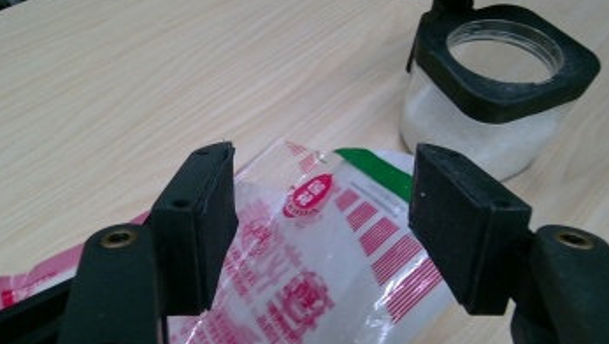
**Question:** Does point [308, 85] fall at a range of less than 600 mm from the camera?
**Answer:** yes

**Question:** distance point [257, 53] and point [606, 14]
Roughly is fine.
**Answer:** 330 mm

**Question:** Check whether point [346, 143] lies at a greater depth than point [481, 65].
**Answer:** yes

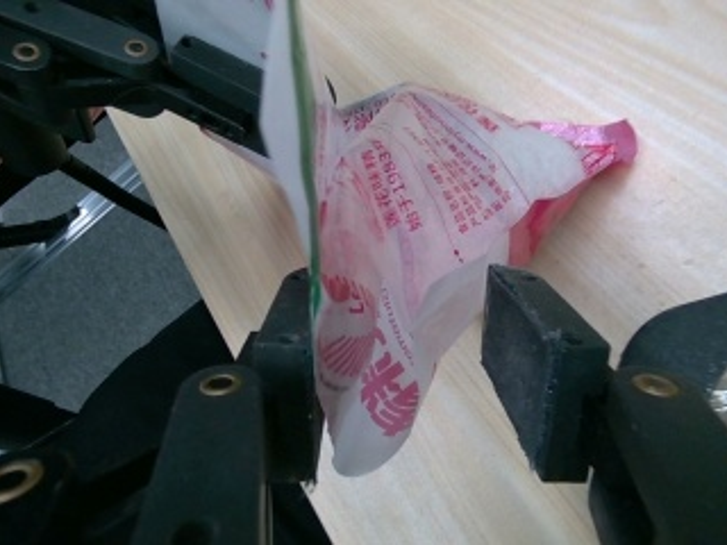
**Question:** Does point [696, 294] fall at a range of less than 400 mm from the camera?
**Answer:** yes

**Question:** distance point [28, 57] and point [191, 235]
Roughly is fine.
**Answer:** 157 mm

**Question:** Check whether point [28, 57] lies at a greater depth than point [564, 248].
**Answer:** no

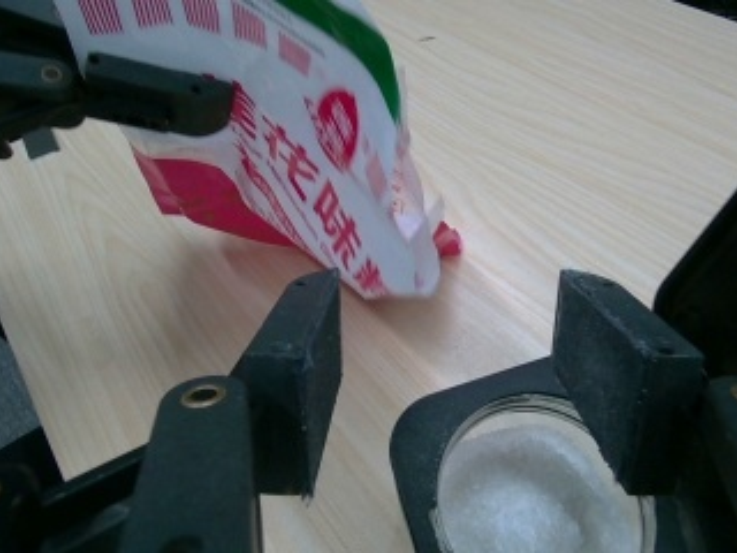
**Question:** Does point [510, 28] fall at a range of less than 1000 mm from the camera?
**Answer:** yes

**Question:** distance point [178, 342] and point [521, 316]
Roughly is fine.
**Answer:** 182 mm

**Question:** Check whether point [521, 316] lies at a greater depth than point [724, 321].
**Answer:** yes

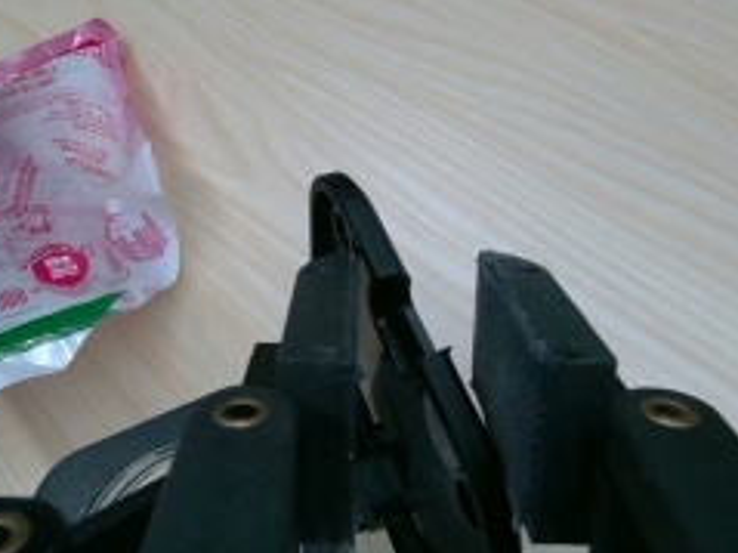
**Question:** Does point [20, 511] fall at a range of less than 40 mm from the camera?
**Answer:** no

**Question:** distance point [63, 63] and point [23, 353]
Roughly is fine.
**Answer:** 178 mm

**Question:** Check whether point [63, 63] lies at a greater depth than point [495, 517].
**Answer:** yes

